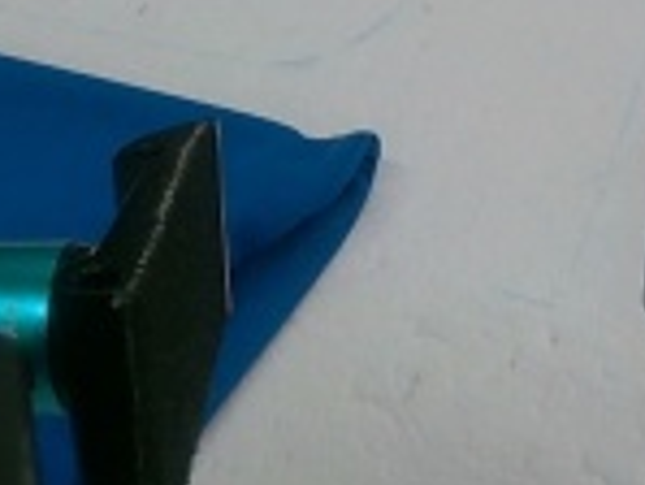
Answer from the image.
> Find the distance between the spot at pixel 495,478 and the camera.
17.7 cm
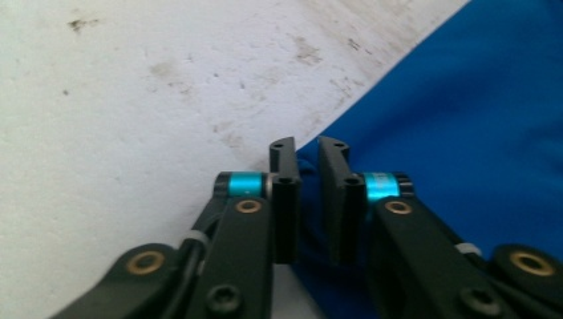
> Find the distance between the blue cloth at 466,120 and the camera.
15.3 cm
